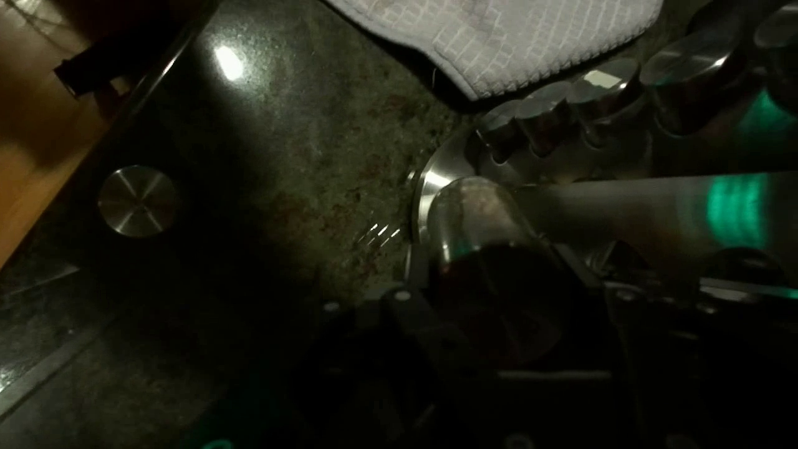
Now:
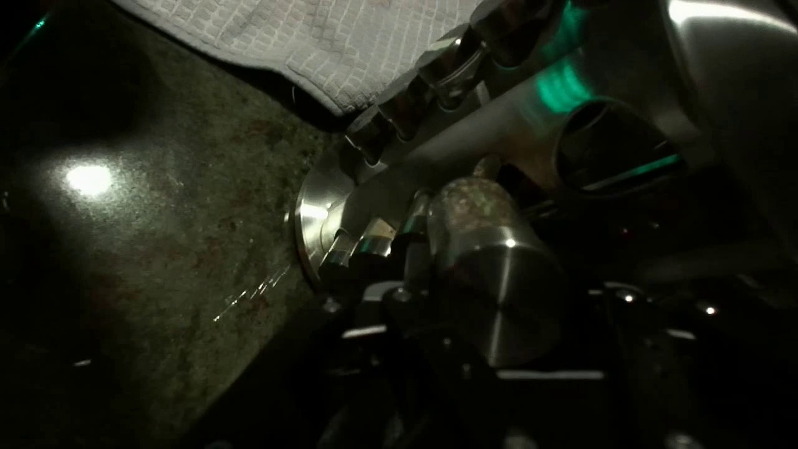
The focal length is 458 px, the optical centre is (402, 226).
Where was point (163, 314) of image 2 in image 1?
[291, 267]
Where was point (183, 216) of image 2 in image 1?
[317, 183]
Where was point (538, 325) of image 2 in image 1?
moved
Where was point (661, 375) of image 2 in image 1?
on the gripper
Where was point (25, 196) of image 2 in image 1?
[197, 151]
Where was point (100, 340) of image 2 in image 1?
[242, 280]
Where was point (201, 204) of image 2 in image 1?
[333, 173]
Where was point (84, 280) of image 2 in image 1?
[235, 229]
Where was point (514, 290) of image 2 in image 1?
moved
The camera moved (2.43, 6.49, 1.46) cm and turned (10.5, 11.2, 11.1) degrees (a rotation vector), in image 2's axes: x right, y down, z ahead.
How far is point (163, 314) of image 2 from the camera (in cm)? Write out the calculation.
Match in image 1: (291, 267)
Lens distortion: small
Corrected for the turn = (291, 267) rotated by (-10.5, -11.2, -11.1) degrees = (204, 392)
Parallax in y = 392 − 314 = 78 px
Pixels from centre = 392 − 226 = 166 px
Depth = (focal length × move down − pixels from centre × move ahead) / parallax = (458 × 6.49 − 166 × 1.46) / 78 = (2972.42 − 242.36) / 78 = 2730.06 / 78 = 35.0 cm
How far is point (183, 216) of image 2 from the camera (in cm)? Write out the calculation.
Match in image 1: (317, 183)
Lens distortion: small
Corrected for the turn = (317, 183) rotated by (-10.5, -11.2, -11.1) degrees = (221, 294)
Parallax in y = 294 − 216 = 78 px
Pixels from centre = 294 − 226 = 68 px
Depth = (focal length × move down − pixels from centre × move ahead) / parallax = (458 × 6.49 − 68 × 1.46) / 78 = (2972.42 − 99.28) / 78 = 2873.14 / 78 = 36.8 cm
